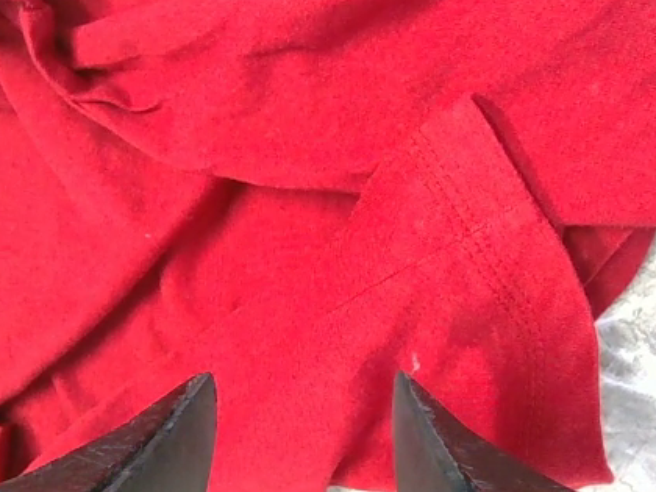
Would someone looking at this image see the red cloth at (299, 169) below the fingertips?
No
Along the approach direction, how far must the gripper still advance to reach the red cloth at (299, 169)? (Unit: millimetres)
Approximately 89 mm
